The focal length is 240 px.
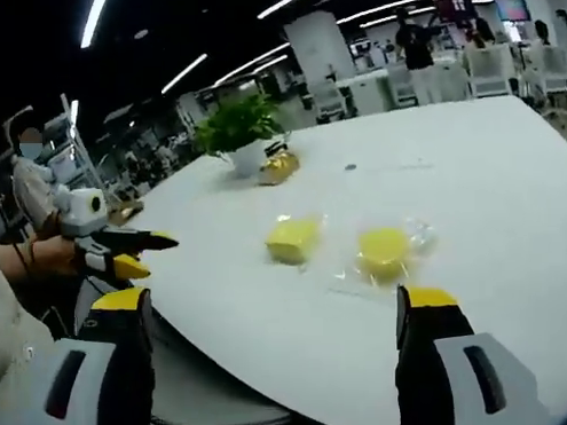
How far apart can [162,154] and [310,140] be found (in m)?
5.08

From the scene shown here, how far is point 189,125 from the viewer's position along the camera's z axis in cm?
528.4

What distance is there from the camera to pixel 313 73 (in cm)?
498.4

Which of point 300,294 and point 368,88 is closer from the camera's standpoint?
point 300,294

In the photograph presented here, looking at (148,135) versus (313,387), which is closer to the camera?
(313,387)

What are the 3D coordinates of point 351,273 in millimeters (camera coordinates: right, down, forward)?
(109, 99, 372)

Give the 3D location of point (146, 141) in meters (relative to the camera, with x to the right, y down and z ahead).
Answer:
(-3.259, -1.614, 4.888)

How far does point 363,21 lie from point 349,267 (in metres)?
6.12

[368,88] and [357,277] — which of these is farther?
[368,88]

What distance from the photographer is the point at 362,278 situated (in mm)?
352

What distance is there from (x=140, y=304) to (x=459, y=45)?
370.2 centimetres

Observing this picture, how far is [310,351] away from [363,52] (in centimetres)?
608.3

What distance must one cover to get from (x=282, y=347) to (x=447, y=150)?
61.5cm

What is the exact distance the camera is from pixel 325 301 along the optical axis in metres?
0.34

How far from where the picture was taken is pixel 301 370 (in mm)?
260

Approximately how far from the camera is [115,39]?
226.6 cm

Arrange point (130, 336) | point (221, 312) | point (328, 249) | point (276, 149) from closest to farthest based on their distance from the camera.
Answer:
point (130, 336), point (221, 312), point (328, 249), point (276, 149)

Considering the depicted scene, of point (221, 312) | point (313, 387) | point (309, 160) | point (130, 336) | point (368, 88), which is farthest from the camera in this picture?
point (368, 88)

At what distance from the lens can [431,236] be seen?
35.0 cm

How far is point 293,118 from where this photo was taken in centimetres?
501.9

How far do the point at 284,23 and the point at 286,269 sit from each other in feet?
19.52

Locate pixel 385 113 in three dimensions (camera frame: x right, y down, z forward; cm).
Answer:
(51.4, -47.6, 105.5)

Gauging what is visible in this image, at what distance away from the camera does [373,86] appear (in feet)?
9.06
